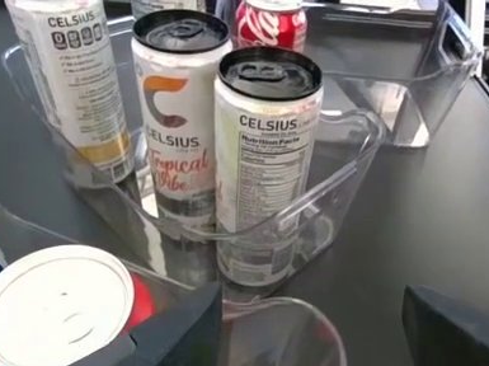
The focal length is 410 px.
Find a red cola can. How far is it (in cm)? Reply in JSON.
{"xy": [64, 299], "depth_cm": 15.0}
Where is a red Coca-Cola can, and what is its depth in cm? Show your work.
Location: (278, 31)
Edges: (236, 26), (306, 26)
Apparent span = 306 - 236 = 70 px
Actual span ≈ 6.4 cm
Depth = focal length × actual span / apparent span = 410 × 6.4 / 70 = 37.5 cm
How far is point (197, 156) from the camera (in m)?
0.27
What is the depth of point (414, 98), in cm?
41.5
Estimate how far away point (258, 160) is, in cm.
21.7
